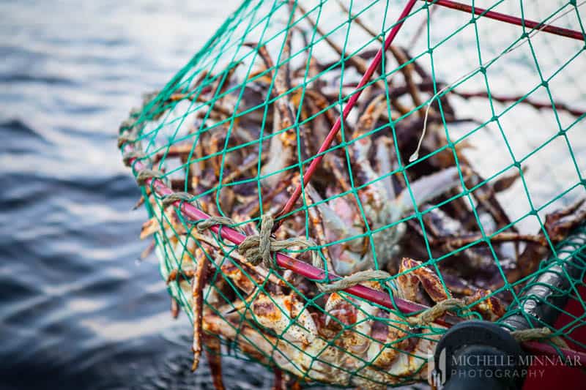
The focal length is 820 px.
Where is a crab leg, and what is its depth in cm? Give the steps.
Position in the image: (198, 303)
Edge pixels: (194, 370), (200, 250)
Apparent size = √((200 − 194)² + (370 − 250)²) = 120 px
True size ≈ 19.1 cm
Distance from the camera = focal length × true size / apparent size = 820 × 19.1 / 120 = 130.5 cm
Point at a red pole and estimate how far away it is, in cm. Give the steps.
Position in the image: (288, 260)
Edge pixels: (124, 148), (458, 321)
Apparent size = √((458 − 124)² + (321 − 148)²) = 376 px
True size ≈ 51.0 cm
Distance from the camera = focal length × true size / apparent size = 820 × 51.0 / 376 = 111.2 cm
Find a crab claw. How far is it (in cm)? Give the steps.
Position in the image: (418, 278)
Edge pixels: (399, 269), (447, 298)
Apparent size = √((447 − 399)² + (298 − 269)²) = 56 px
True size ≈ 8.0 cm
Distance from the camera = focal length × true size / apparent size = 820 × 8.0 / 56 = 117.1 cm
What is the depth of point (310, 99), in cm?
163.5
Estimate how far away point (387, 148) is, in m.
1.67
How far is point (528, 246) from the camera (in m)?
1.53
